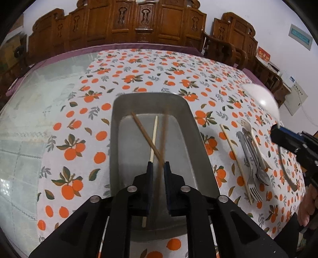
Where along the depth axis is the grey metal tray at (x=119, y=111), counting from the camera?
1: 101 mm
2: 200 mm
2
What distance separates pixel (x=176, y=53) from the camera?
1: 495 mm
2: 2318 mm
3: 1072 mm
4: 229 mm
1
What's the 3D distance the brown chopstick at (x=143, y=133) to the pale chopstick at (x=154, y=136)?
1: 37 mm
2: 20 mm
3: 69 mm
2
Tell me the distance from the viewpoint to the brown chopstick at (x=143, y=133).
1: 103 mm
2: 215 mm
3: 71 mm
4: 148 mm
2
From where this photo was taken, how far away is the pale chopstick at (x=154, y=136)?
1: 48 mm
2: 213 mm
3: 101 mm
2
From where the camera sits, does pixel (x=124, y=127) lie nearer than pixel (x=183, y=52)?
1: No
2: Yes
2
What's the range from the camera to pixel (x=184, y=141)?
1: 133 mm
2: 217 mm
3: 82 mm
2
